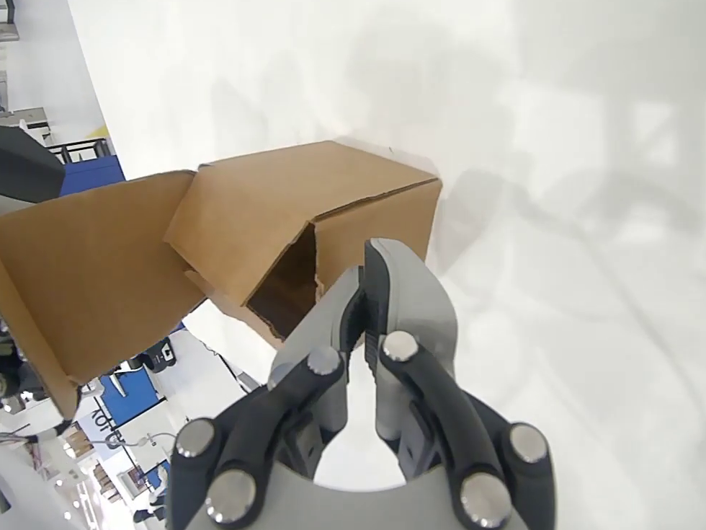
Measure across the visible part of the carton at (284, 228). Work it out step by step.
True size ~ 18.6 cm
Edges: (9, 325), (434, 176)
Size in the image = sqrt((434 - 9)**2 + (325 - 176)**2) = 450 px
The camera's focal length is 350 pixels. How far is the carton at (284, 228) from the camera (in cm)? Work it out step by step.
Distance from the camera = focal length * true size / size in the image = 350 * 18.6 / 450 = 14.5 cm
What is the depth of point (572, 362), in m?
0.155
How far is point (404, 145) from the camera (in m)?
0.172
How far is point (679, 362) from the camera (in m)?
0.126
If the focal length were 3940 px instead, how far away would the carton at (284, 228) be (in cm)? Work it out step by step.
Distance from the camera = focal length * true size / size in the image = 3940 * 18.6 / 450 = 162.9 cm
